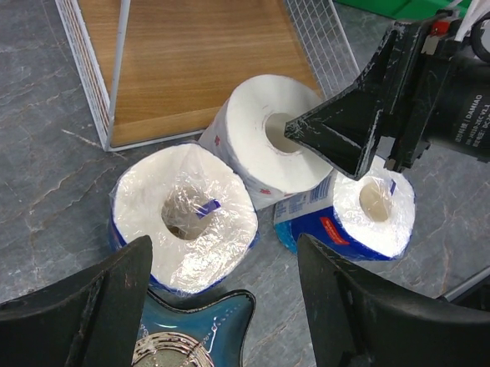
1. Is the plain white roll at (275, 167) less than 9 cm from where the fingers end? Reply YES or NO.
NO
